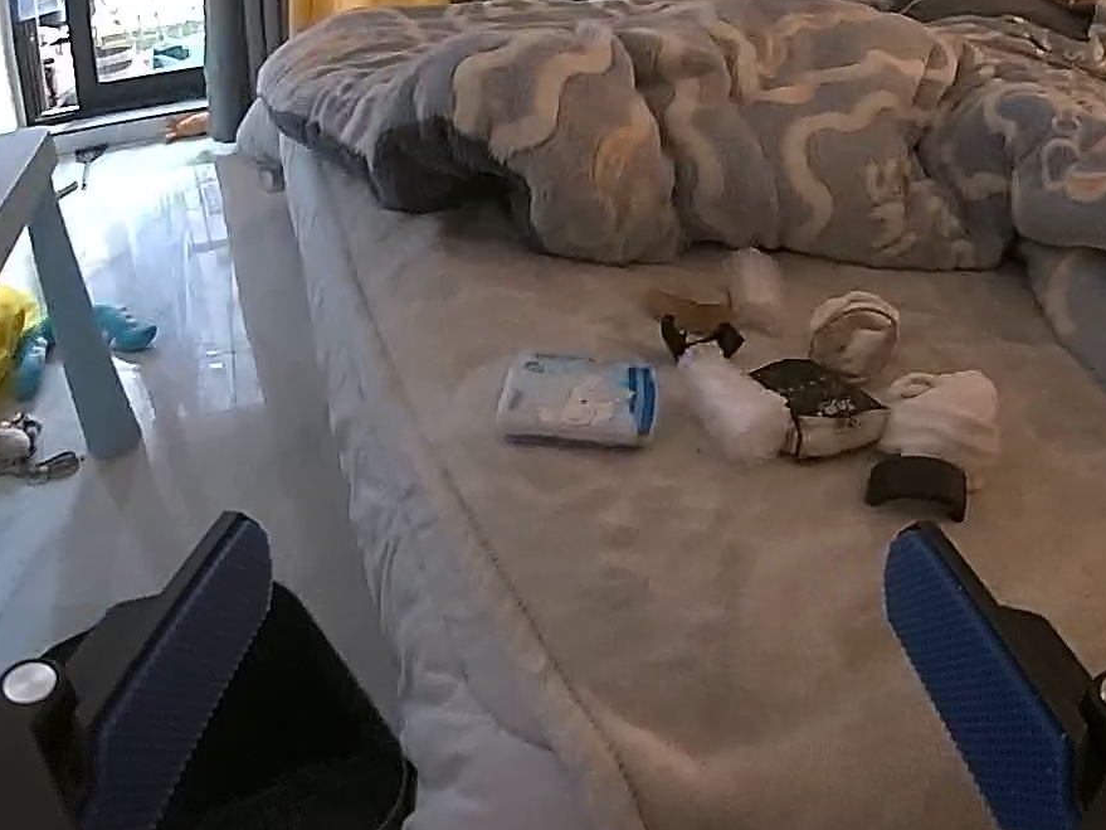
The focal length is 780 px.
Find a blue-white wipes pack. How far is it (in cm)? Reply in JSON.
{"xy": [580, 401], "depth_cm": 36.6}
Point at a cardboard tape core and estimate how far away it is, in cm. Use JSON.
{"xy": [857, 329], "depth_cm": 42.5}
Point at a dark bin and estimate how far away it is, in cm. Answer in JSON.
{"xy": [278, 807], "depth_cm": 54.2}
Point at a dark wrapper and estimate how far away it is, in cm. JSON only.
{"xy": [813, 404], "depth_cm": 36.5}
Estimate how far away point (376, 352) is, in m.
0.469
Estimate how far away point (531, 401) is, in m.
0.366
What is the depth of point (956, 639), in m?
0.083
